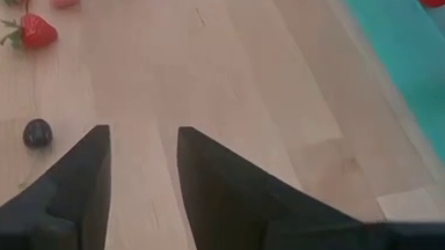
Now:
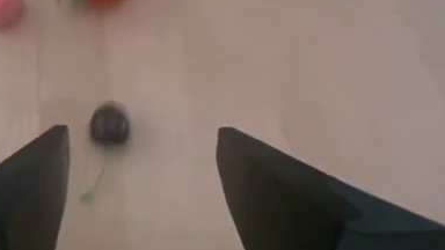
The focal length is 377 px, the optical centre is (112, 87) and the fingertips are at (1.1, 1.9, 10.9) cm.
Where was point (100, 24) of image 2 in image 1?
[33, 65]
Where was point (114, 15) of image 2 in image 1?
[43, 57]
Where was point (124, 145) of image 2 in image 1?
[47, 148]
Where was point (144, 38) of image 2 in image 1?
[65, 73]
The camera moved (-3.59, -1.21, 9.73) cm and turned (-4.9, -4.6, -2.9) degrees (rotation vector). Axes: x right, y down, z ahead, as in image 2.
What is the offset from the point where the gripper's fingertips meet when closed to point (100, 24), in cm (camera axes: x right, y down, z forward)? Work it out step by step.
In image 1: (33, 65)
Lens distortion: small
Corrected for the turn = (33, 65) rotated by (4.9, 4.6, 2.9) degrees = (66, 30)
Disparity in x = 66 − 100 = -34 px
Pixels from centre = 66 − 112 = -46 px
Depth = (focal length × move right − pixels from centre × move ahead) ÷ disparity = (377 × (-3.59) − (-46) × 9.73) ÷ (-34) = (-1353.43 − (-447.58)) ÷ (-34) = -905.85 ÷ (-34) = 26.6 cm
Right of the camera = (x − centre x) × depth ÷ focal length = (100 − 112) × 26.6 ÷ 377 = -0.8 cm
Down from the camera = (y − centre y) × depth ÷ focal length = (24 − 87) × 26.6 ÷ 377 = -4.4 cm
From the fingertips = (right, down, depth) − fingertips = (-0.8, -4.4, 26.6) − (1.1, 1.9, 10.9) = (-1.9, -6.3, 15.7) cm
If I closed now, would that point be between the fingertips? no
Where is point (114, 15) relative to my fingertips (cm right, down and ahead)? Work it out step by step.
In image 1: (43, 57)
Lens distortion: small
Corrected for the turn = (43, 57) rotated by (4.9, 4.6, 2.9) degrees = (76, 22)
Disparity in x = 76 − 114 = -38 px
Pixels from centre = 76 − 112 = -36 px
Depth = (focal length × move right − pixels from centre × move ahead) ÷ disparity = (377 × (-3.59) − (-36) × 9.73) ÷ (-38) = (-1353.43 − (-350.28)) ÷ (-38) = -1003.15 ÷ (-38) = 26.4 cm
Right of the camera = (x − centre x) × depth ÷ focal length = (114 − 112) × 26.4 ÷ 377 = 0.1 cm
Down from the camera = (y − centre y) × depth ÷ focal length = (15 − 87) × 26.4 ÷ 377 = -5.0 cm
From the fingertips = (right, down, depth) − fingertips = (0.1, -5.0, 26.4) − (1.1, 1.9, 10.9) = (-1.0, -6.9, 15.5) cm
If I closed now, would that point be between the fingertips? no
